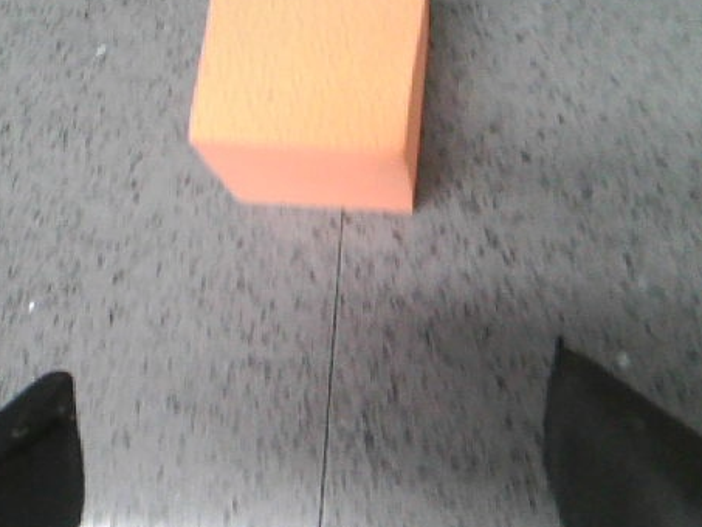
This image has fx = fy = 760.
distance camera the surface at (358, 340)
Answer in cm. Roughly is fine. 25 cm.
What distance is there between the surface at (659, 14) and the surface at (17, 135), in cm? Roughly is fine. 23 cm.
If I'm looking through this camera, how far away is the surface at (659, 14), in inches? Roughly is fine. 10 in.
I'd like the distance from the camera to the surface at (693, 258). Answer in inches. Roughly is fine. 10 in.
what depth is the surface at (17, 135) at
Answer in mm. 271 mm.
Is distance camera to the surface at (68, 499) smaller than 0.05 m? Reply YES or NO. NO.
